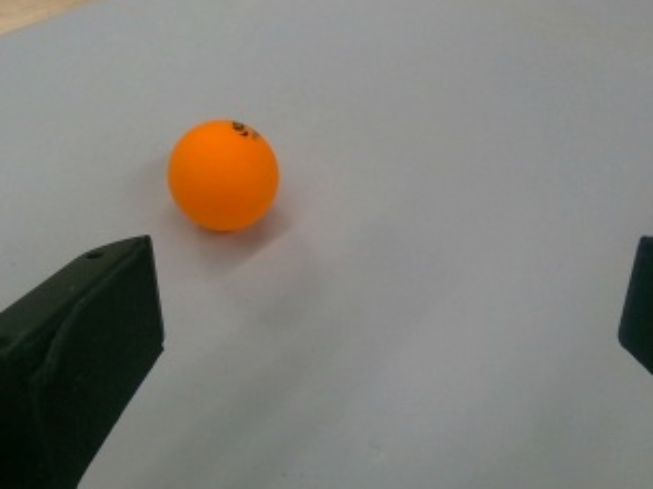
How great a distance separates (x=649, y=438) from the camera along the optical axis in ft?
0.543

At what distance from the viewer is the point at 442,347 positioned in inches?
6.87

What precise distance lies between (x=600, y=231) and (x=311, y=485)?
0.168 metres

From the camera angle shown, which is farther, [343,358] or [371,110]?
[371,110]

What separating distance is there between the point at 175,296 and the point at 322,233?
0.062m

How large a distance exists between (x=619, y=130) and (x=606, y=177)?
0.039 meters

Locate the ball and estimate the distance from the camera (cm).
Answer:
(223, 175), 16.4 cm

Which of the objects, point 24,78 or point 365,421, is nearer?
point 365,421

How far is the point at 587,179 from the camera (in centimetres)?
22.7

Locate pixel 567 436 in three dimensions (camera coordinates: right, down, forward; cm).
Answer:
(8.6, 6.8, 16.3)

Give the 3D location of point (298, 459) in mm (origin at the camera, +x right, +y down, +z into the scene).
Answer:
(-9, 69, 150)

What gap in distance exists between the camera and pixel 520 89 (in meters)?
0.255

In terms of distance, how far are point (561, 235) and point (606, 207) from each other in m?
0.033

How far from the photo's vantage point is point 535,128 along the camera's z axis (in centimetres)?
24.1

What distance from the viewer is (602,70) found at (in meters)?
0.272

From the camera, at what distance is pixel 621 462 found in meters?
0.160

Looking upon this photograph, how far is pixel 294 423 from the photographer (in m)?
0.156

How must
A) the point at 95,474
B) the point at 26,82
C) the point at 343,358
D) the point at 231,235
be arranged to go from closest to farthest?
the point at 95,474 < the point at 343,358 < the point at 231,235 < the point at 26,82
